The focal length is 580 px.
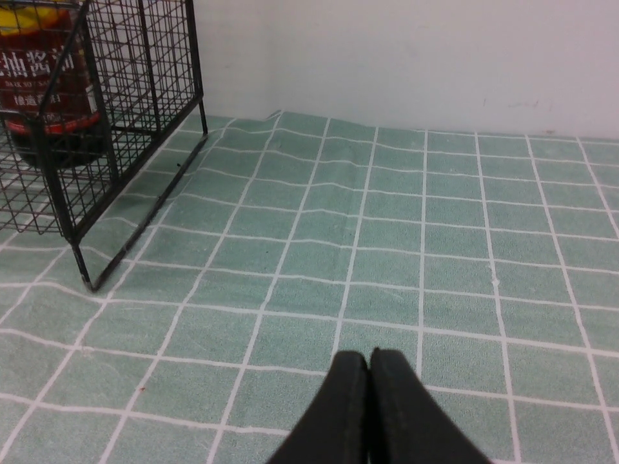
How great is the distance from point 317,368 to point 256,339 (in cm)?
4.0

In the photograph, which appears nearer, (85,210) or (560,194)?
(85,210)

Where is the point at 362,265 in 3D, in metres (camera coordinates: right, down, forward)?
(0.036, 0.022, 0.391)

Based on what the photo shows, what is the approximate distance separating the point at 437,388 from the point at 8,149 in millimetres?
406

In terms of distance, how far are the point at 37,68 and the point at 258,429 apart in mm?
284

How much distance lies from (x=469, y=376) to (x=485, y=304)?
0.061m

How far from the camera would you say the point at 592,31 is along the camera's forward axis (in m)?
0.494

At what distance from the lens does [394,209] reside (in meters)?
0.446

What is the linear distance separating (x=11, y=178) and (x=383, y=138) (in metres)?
0.311

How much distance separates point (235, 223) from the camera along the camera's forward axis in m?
0.427

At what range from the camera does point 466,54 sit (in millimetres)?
520

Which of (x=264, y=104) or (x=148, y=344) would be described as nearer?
(x=148, y=344)

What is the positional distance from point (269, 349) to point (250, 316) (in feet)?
0.098

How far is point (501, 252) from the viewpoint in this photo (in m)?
0.404

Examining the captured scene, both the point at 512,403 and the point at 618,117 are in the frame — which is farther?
the point at 618,117

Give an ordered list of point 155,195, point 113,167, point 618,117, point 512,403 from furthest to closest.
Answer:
point 618,117 → point 155,195 → point 113,167 → point 512,403

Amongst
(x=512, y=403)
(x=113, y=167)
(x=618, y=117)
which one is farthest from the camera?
(x=618, y=117)

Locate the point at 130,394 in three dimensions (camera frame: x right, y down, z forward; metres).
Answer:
(-0.091, 0.083, 0.302)

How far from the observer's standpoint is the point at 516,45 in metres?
0.509

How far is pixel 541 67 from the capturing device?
0.519 metres

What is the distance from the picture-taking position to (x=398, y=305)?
36.0cm

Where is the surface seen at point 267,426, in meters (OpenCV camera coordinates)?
(-0.020, 0.095, 0.287)

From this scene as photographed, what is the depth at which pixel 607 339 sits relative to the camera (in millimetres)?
337
